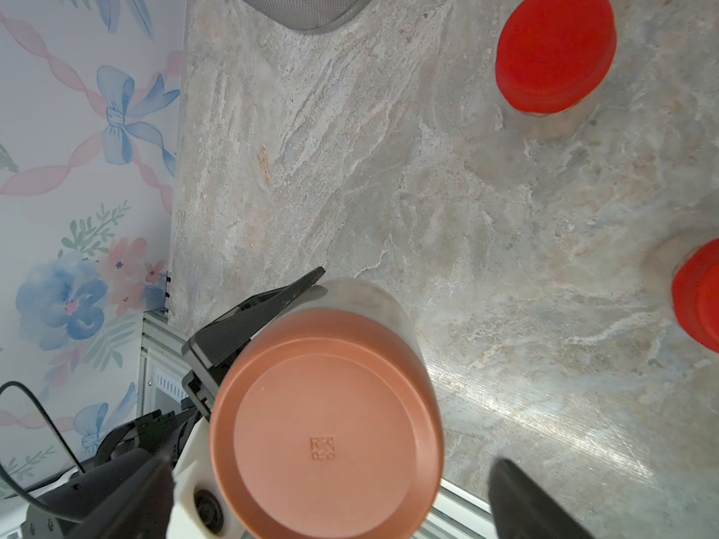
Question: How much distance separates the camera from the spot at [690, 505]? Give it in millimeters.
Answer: Close to 336 mm.

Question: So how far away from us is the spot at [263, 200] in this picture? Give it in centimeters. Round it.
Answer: About 54 cm from the camera.

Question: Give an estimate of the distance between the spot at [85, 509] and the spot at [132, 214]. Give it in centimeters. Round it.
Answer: Approximately 57 cm.

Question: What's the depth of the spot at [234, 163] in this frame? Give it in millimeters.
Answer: Maybe 561 mm.

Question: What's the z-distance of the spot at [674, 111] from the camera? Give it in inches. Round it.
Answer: About 13 in from the camera.

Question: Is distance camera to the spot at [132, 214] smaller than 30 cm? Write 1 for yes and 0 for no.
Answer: 0

